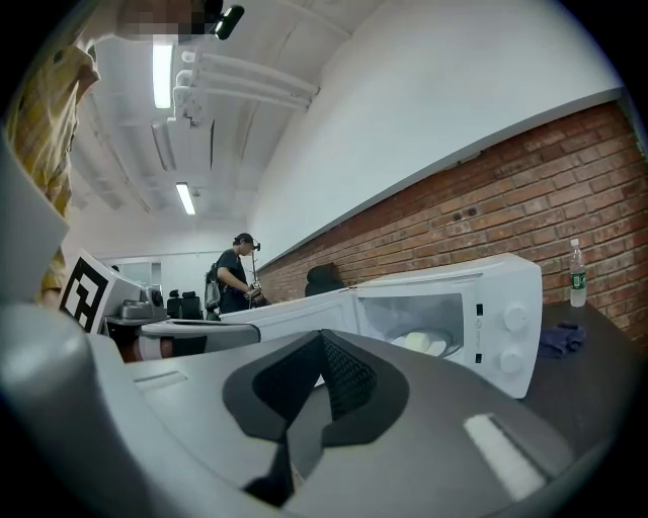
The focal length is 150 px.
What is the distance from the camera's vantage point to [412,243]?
76.0cm

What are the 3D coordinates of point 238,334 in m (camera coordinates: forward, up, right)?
(0.123, -0.072, -0.080)

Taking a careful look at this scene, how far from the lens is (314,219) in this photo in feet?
4.177

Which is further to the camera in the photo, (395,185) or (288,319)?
(395,185)

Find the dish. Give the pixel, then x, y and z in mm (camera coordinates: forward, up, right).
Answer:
(420, 345), at (331, -234, 254)

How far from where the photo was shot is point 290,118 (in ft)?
5.278

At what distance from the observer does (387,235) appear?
34.85 inches

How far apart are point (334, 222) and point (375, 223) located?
306 millimetres

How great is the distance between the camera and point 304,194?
1391 millimetres

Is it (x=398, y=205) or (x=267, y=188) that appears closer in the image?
(x=398, y=205)

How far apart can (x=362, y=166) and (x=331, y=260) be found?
79.8cm

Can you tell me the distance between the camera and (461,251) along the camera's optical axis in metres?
0.560

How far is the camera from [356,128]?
31.60 inches

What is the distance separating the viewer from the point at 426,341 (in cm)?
33.5

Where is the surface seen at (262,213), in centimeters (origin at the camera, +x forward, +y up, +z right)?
(270.5, 80.9, -115.7)

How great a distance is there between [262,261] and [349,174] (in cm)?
247.9

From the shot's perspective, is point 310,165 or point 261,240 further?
point 261,240
